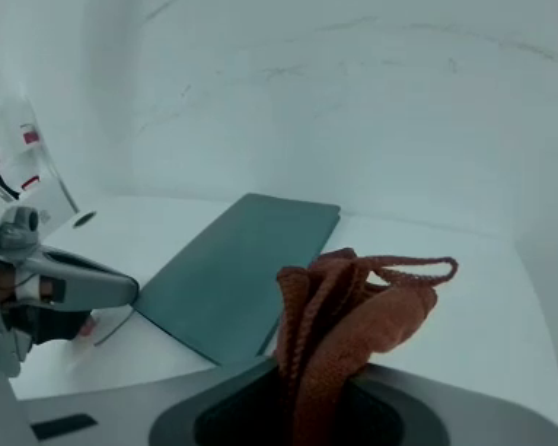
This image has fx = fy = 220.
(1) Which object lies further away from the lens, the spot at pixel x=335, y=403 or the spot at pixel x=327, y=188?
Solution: The farther one is the spot at pixel x=327, y=188.
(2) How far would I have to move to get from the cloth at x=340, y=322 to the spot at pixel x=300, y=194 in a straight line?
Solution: Estimated: 9.0 inches.
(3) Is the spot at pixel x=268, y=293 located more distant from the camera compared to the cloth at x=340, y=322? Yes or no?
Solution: Yes.
